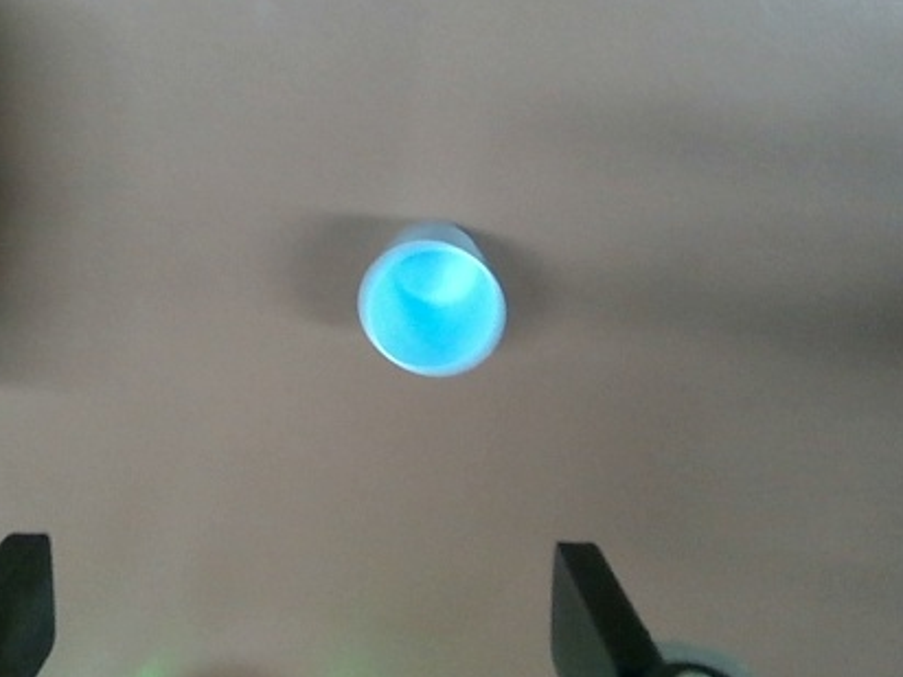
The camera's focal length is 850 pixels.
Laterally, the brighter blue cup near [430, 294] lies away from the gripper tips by 2.2in right.
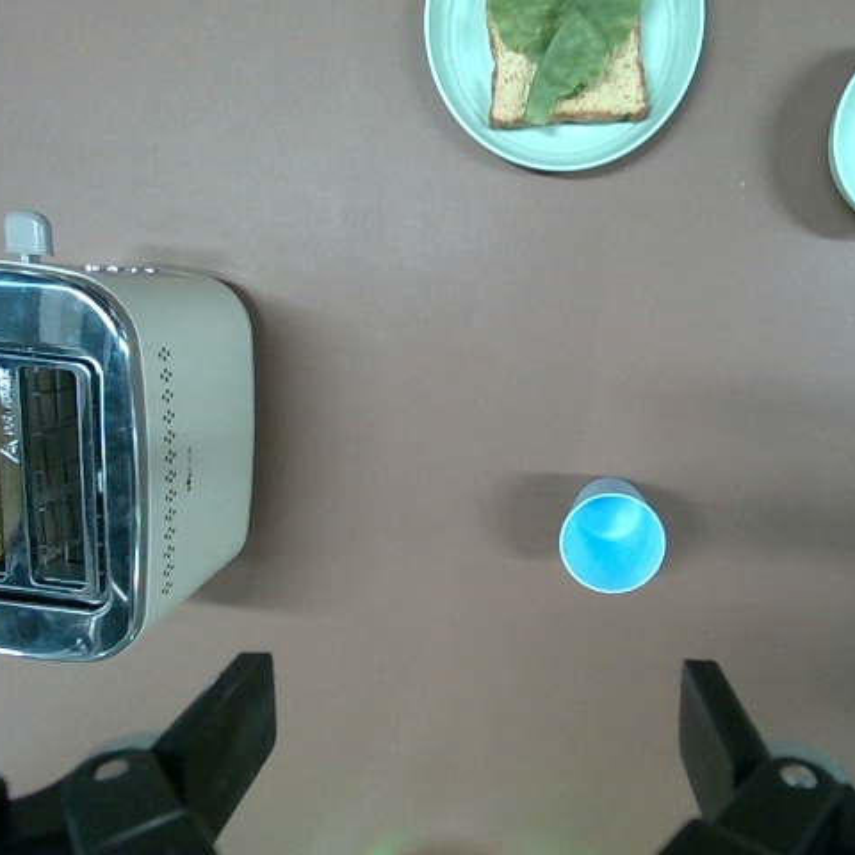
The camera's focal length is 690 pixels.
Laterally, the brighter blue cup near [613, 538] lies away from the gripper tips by 3.3in right.
